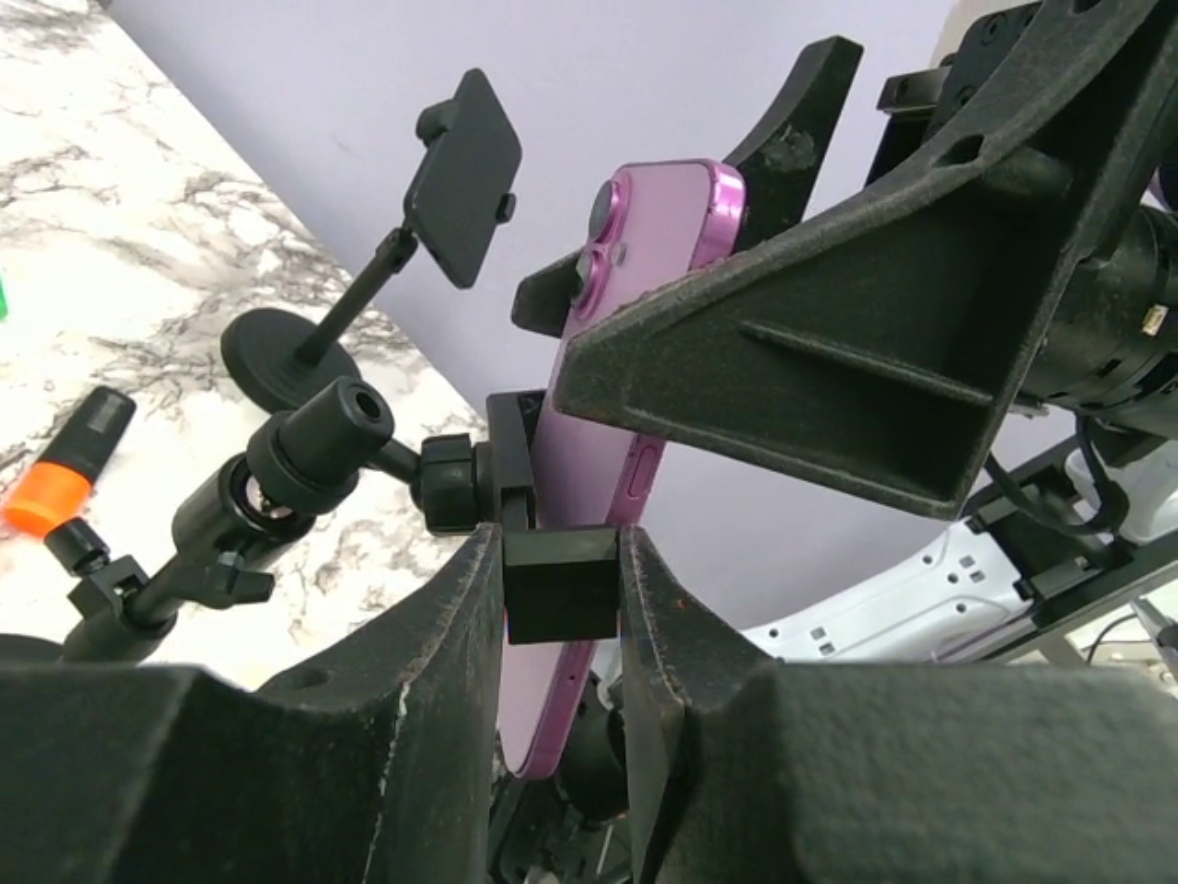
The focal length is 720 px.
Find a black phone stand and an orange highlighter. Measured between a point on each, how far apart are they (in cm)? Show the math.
Black phone stand: at (280, 358), depth ≈ 53.7 cm
Orange highlighter: at (50, 496), depth ≈ 35.1 cm
Gap in the image plane ≈ 9.7 cm
Depth gap = 53.7 - 35.1 = 18.6 cm
Distance = √(gap in the image plane² + depth gap²) = √(9.7² + 18.6²) = 21.0 cm
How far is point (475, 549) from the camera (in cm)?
12.7
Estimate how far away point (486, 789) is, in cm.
11.2
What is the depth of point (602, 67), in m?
0.621
